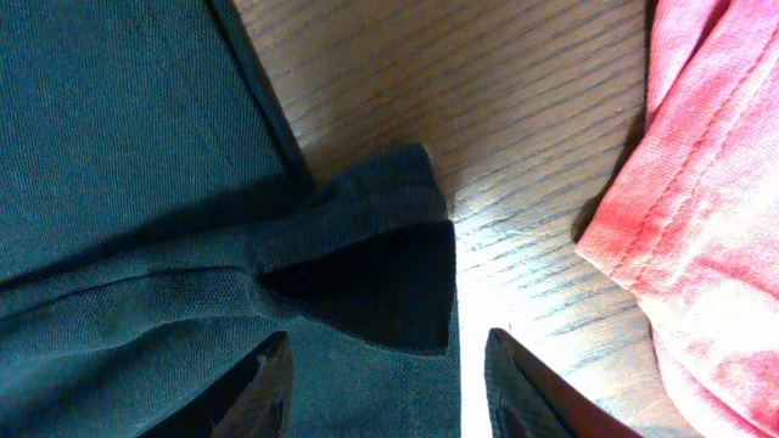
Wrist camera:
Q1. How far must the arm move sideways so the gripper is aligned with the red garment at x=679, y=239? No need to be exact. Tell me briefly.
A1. Maybe 81 mm to the right.

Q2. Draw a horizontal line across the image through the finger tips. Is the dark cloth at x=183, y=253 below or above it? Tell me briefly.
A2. The dark cloth at x=183, y=253 appears above the finger tips in the image.

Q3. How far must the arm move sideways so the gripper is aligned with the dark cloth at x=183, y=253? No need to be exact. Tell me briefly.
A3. Maybe 61 mm to the left.

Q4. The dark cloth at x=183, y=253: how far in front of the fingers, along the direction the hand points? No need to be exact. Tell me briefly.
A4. Roughly 31 mm ahead of the tips.

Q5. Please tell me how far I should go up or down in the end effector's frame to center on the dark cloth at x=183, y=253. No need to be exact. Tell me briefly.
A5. 12 mm up in the tool frame.

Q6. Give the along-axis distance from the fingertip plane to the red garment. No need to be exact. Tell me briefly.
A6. 24 mm along the approach axis.

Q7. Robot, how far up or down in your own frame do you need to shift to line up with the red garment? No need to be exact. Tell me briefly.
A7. Should be 21 mm up.

